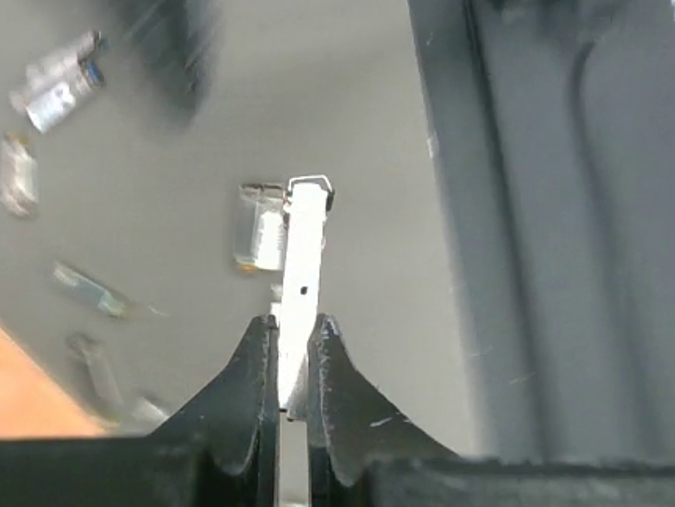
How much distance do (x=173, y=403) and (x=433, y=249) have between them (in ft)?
0.636

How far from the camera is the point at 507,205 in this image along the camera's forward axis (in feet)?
1.264

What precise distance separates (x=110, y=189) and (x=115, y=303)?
0.255 ft

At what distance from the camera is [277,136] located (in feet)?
1.315

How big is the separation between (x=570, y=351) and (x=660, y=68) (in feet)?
0.572

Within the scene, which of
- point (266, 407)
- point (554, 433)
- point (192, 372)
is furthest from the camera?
point (192, 372)

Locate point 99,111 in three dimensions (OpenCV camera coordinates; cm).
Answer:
(-16.6, -9.9, 41.6)

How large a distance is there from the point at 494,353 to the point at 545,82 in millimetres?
167

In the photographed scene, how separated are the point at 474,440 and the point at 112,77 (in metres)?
0.337

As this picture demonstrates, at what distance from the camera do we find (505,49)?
1.265 feet

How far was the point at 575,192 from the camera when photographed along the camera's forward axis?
1.228 feet

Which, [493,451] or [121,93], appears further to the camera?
[121,93]

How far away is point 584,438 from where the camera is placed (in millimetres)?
364

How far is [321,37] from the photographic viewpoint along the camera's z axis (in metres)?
0.403

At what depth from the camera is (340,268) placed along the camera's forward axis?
39.0 cm

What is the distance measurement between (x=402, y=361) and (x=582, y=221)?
0.135 m

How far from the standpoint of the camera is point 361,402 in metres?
0.094

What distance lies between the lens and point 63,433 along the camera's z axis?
1.280 ft

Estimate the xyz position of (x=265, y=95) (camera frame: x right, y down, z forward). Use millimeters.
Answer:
(-48, -104, 404)

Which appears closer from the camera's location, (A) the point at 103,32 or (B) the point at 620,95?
(B) the point at 620,95

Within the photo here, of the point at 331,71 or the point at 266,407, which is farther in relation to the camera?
the point at 331,71

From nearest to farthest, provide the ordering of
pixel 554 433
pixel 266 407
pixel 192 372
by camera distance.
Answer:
pixel 266 407, pixel 554 433, pixel 192 372

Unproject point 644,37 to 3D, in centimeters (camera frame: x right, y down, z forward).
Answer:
(18.1, -12.8, 37.5)
